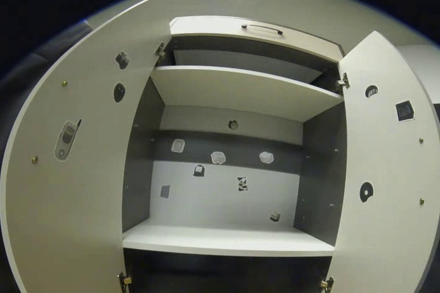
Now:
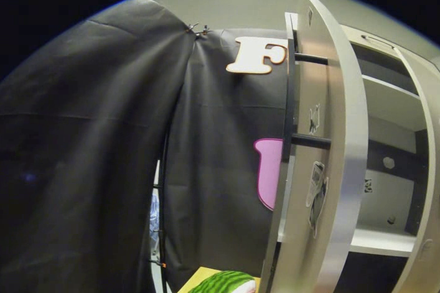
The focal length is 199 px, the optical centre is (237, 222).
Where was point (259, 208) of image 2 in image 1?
hidden
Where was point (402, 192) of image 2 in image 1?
[284, 187]
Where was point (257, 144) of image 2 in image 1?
hidden
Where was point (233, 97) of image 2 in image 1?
hidden
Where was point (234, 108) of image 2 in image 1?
hidden
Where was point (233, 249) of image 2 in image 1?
hidden
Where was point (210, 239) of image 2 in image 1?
hidden
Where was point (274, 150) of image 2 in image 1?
hidden
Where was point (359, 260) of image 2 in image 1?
[237, 262]
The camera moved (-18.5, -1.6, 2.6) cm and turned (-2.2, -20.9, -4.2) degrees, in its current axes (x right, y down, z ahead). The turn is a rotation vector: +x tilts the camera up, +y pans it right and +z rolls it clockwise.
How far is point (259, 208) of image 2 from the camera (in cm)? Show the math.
In image 1: hidden, so can't triangulate
Depth by eye: about 69.3 cm
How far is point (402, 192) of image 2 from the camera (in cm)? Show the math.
In image 1: (284, 187)
Lens distortion: too large to triangulate
Depth by eye: about 49.9 cm
